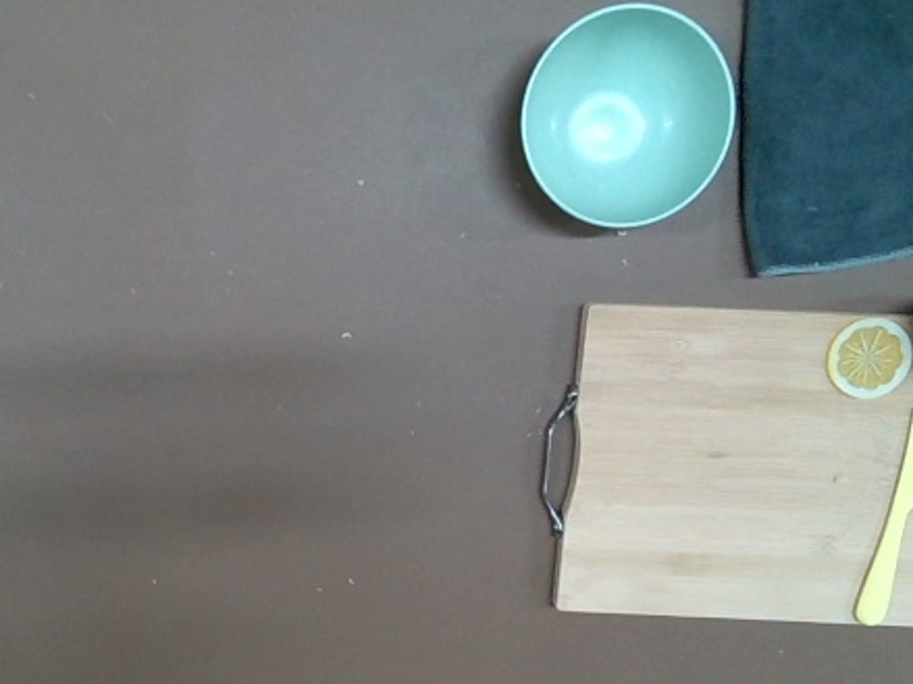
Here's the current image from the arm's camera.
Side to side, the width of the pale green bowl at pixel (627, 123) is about 13 cm.
